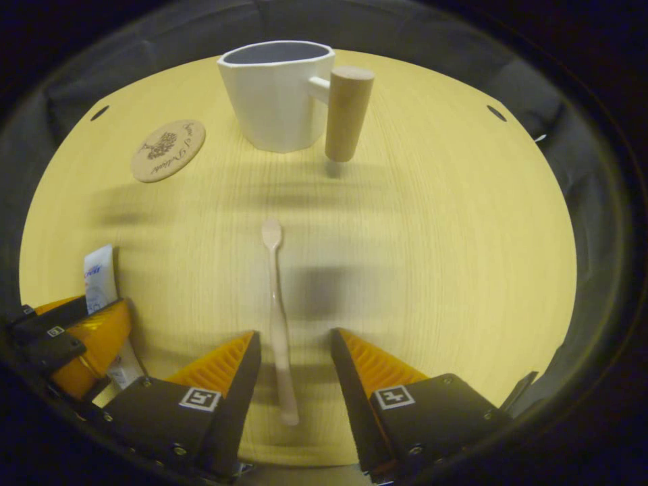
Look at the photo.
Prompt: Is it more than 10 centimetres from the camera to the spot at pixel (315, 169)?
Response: yes

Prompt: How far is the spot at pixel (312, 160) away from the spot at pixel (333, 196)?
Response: roughly 4.2 centimetres

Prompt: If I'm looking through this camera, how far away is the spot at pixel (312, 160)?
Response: roughly 18.1 centimetres

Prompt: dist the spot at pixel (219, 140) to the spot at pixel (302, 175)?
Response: roughly 9.7 centimetres

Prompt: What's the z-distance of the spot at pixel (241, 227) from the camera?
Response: roughly 15.8 centimetres

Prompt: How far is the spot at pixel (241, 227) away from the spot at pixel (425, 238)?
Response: roughly 14.7 centimetres

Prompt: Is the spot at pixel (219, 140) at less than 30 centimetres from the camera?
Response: yes

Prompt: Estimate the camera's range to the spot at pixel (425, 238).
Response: roughly 17.2 centimetres

